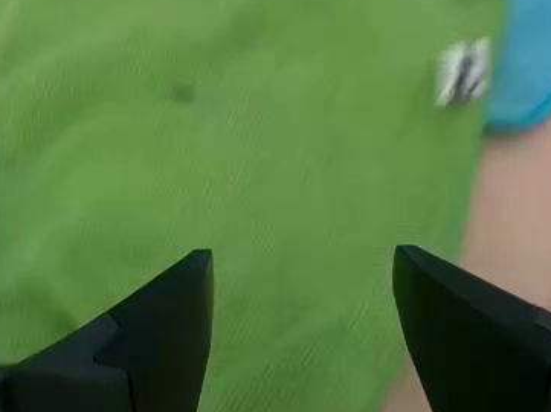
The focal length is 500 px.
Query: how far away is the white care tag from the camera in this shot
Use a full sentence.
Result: The white care tag is at a depth of 169 mm.
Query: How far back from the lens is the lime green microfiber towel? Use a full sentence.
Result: From the lens, the lime green microfiber towel is about 185 mm away.
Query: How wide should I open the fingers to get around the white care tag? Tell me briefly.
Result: Width-wise, the white care tag comes in at 16 mm.
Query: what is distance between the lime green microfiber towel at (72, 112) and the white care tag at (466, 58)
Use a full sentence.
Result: The lime green microfiber towel at (72, 112) and the white care tag at (466, 58) sit about 143 mm from each other.
